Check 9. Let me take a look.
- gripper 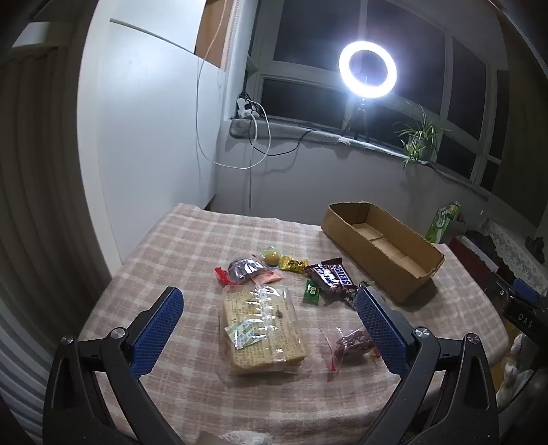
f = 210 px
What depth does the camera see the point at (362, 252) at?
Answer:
350 mm
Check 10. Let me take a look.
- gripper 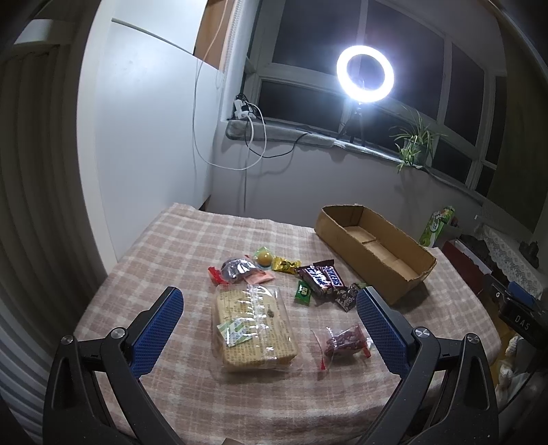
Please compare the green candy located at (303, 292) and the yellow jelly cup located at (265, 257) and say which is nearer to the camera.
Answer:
the green candy
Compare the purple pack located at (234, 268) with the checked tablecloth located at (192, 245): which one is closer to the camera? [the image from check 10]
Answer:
the purple pack
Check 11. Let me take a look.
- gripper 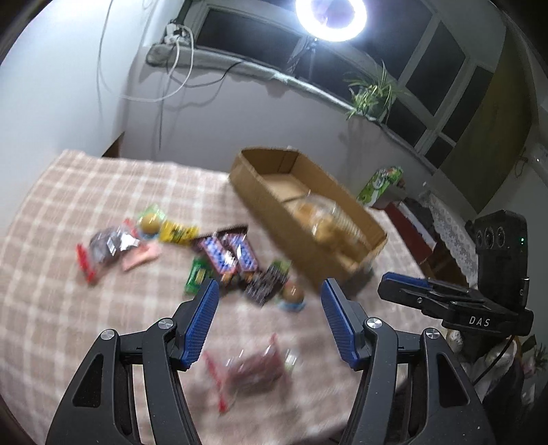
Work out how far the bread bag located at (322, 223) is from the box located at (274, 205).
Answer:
69 mm
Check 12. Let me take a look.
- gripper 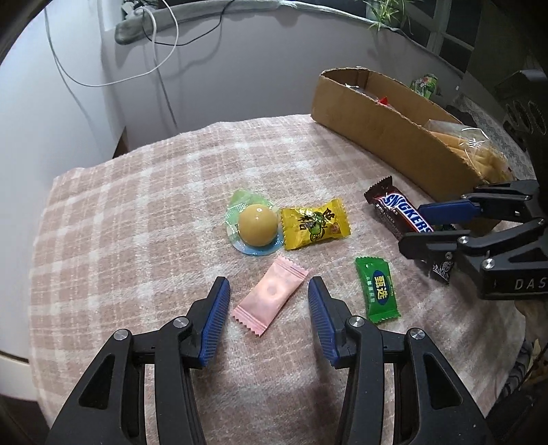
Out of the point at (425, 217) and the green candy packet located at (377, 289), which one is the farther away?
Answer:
the point at (425, 217)
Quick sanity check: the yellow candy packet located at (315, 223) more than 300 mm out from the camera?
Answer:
no
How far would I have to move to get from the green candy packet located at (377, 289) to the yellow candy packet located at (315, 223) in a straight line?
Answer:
59 mm
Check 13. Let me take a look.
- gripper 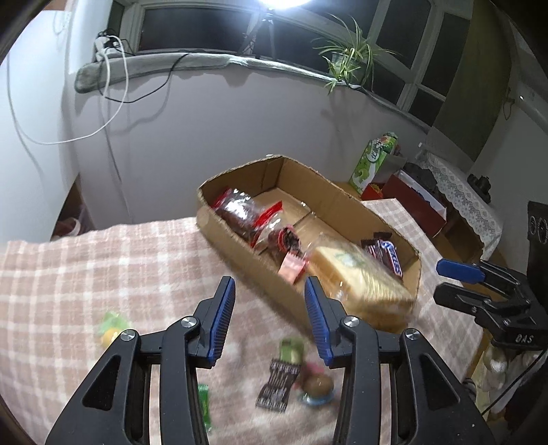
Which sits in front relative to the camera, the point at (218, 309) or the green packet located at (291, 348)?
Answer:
the point at (218, 309)
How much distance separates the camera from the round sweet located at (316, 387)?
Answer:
143 mm
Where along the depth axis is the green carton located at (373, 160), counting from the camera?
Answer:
786 mm
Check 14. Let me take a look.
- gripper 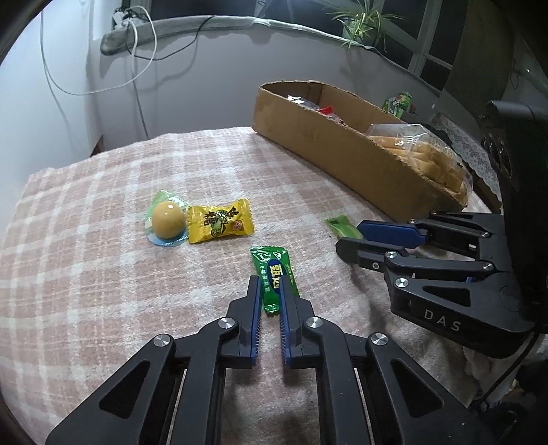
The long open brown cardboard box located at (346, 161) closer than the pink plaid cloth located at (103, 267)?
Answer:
no
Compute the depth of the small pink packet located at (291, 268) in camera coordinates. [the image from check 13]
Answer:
217 mm
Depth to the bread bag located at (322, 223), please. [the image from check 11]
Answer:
236 mm
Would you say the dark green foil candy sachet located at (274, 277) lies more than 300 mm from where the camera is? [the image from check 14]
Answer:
no
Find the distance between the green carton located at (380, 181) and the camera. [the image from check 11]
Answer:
881 mm
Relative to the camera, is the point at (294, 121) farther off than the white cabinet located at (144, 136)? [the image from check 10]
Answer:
yes
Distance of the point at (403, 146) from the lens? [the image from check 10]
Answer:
780 mm
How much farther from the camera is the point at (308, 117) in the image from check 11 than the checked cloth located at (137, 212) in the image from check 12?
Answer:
528 mm
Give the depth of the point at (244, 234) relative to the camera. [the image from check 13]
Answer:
231 mm
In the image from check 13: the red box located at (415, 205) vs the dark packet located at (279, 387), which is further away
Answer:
the red box
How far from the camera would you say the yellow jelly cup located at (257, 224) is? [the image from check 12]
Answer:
127 mm
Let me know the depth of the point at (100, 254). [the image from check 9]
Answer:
231 mm
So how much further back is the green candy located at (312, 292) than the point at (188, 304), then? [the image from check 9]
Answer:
49 mm
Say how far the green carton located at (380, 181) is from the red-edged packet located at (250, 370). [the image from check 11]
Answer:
973 mm
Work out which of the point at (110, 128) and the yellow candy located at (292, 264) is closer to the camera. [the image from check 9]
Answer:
the point at (110, 128)
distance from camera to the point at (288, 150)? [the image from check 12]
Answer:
189 mm
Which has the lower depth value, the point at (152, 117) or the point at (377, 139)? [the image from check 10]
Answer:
the point at (152, 117)
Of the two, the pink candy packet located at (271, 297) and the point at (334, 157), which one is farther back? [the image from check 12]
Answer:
the point at (334, 157)
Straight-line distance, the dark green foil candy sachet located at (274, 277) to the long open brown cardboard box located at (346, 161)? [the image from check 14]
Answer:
128 mm
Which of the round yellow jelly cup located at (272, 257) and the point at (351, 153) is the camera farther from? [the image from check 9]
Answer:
the point at (351, 153)
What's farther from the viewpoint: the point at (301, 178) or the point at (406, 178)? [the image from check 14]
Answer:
the point at (301, 178)
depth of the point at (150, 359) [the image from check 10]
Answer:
64 mm
